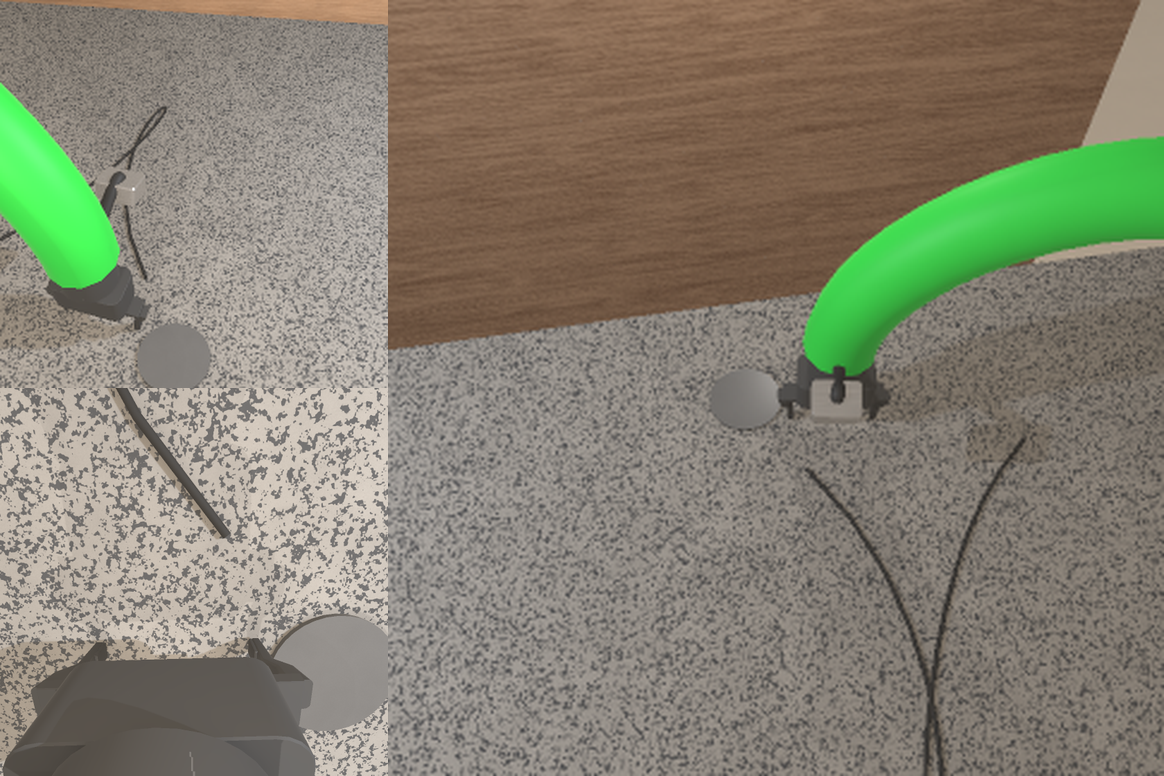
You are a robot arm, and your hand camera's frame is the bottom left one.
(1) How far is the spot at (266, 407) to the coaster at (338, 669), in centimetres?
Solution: 16.2 centimetres.
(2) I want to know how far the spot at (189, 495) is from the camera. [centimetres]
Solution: 13.7 centimetres.
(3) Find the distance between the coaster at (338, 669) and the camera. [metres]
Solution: 0.159 metres.
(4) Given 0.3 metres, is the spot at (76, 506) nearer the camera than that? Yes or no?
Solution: Yes.
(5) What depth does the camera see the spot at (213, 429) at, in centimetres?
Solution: 13.0 centimetres.
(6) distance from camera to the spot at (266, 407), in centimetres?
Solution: 12.8 centimetres.
